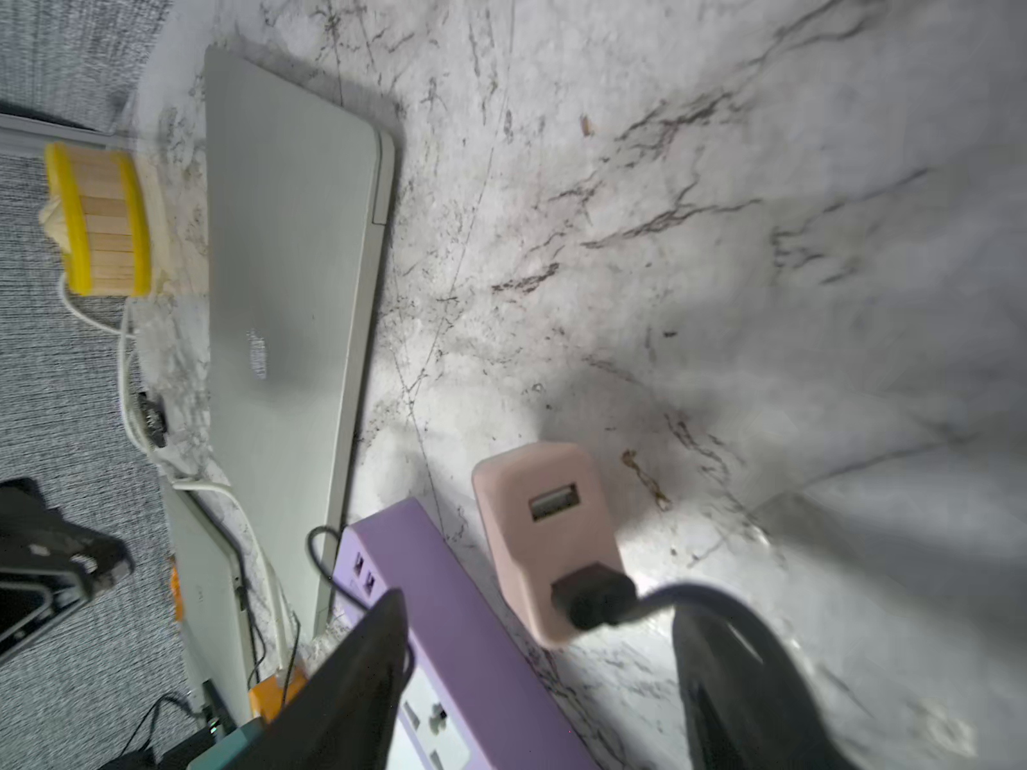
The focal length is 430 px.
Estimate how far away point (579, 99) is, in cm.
12.1
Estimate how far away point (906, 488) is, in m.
0.087
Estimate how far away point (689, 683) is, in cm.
8.6
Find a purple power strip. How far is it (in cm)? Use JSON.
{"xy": [474, 675], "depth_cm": 15.8}
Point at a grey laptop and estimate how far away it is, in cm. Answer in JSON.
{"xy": [298, 162], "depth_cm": 20.7}
